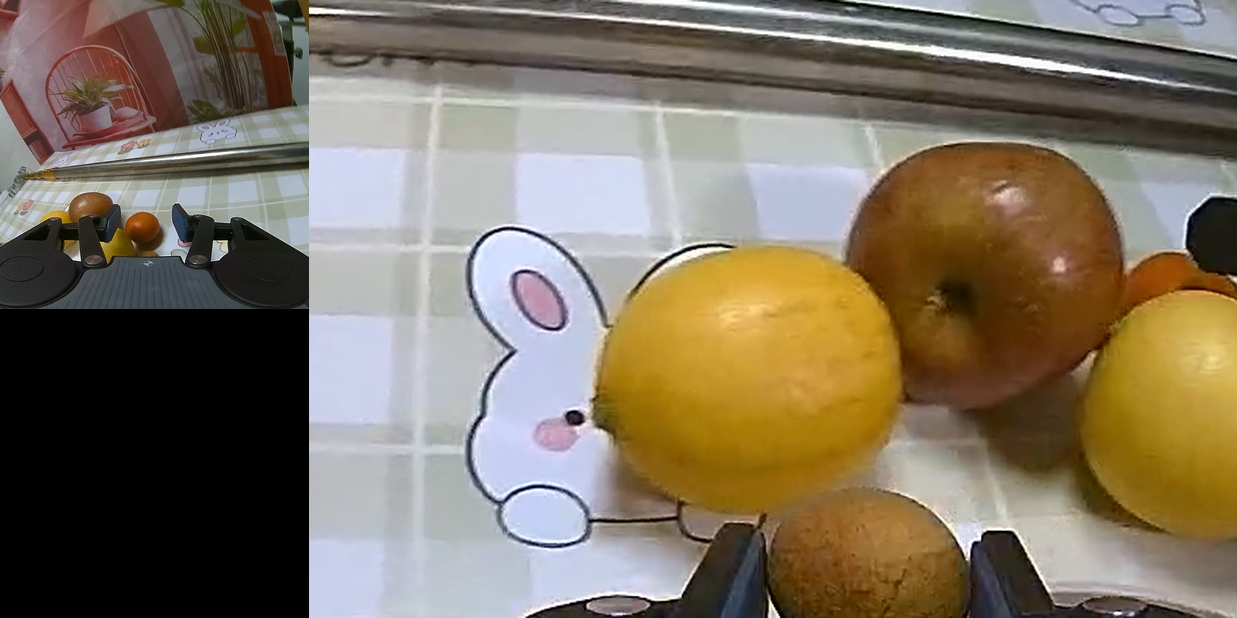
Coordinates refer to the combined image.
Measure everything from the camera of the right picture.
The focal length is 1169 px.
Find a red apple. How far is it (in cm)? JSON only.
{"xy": [985, 272], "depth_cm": 25.6}
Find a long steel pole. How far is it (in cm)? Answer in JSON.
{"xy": [727, 37], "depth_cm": 34.9}
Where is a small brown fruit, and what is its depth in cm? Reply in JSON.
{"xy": [868, 584], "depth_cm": 13.9}
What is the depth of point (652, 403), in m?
0.221
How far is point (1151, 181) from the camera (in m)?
0.386
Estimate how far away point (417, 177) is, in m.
0.299
